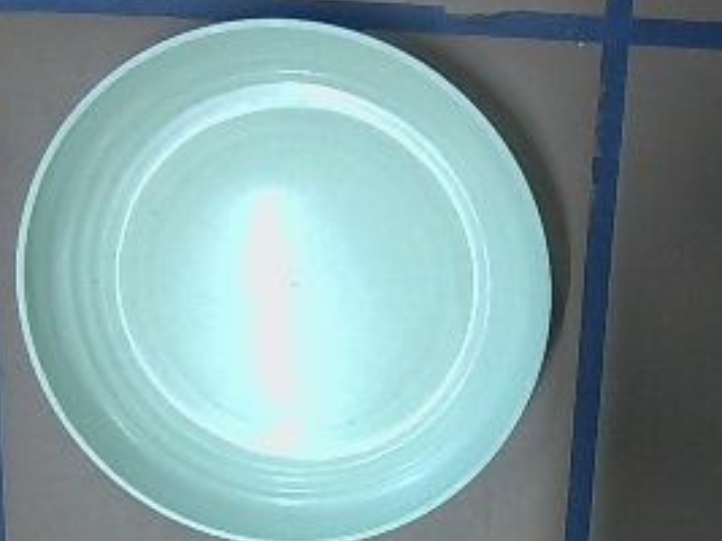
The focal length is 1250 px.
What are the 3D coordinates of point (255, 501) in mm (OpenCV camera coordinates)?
(-42, 92, 500)

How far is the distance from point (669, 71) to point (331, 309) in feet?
0.518

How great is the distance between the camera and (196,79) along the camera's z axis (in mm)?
487

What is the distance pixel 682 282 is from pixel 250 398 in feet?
0.577

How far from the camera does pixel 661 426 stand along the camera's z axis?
0.483 m

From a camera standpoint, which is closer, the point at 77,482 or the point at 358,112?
the point at 358,112

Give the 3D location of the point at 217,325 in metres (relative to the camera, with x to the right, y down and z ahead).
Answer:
(-0.056, 0.022, 0.498)

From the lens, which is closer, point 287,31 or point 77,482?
point 287,31

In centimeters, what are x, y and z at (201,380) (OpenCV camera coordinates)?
(-6.2, 4.3, 50.1)

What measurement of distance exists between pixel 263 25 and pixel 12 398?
0.590 feet

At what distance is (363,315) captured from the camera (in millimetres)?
491

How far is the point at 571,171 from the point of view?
0.477 metres

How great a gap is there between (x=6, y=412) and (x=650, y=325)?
25.9cm

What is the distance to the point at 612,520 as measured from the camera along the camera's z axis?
48.9 cm

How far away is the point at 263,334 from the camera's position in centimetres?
49.6

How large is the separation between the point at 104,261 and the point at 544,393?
0.179 meters

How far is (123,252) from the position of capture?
0.499m

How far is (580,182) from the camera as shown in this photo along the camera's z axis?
0.478 metres

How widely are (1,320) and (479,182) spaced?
0.646ft

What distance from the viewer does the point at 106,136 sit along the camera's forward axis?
1.615 ft
